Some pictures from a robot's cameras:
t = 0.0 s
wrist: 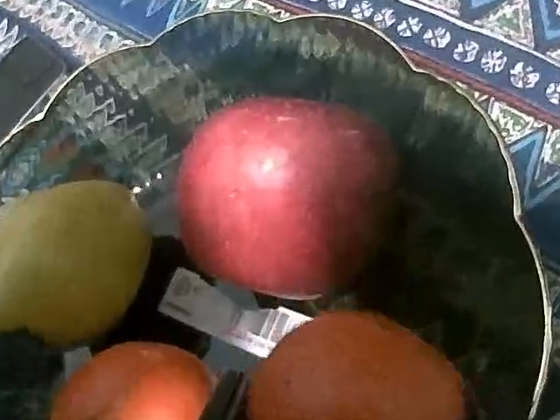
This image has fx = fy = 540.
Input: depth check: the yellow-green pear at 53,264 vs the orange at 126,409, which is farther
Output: yellow-green pear
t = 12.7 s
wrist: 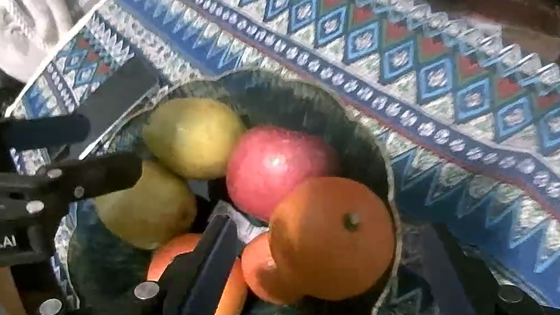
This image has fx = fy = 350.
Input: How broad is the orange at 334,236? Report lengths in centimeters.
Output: 6.0
